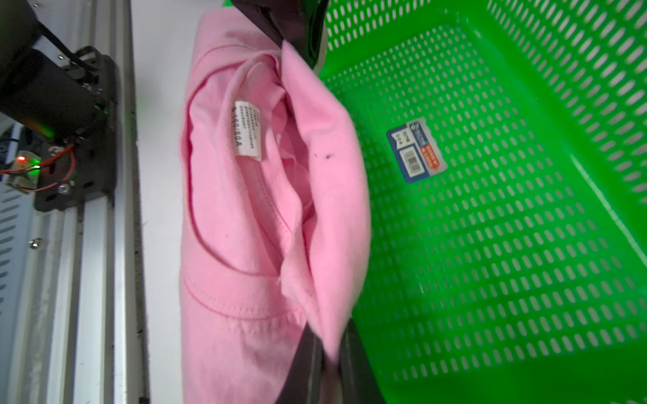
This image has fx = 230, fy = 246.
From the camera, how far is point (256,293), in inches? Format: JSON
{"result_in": 3.7}
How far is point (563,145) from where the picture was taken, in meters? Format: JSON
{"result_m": 0.187}
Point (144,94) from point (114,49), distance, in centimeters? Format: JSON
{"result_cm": 10.6}
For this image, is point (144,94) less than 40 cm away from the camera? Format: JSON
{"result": true}
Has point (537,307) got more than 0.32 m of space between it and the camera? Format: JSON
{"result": false}
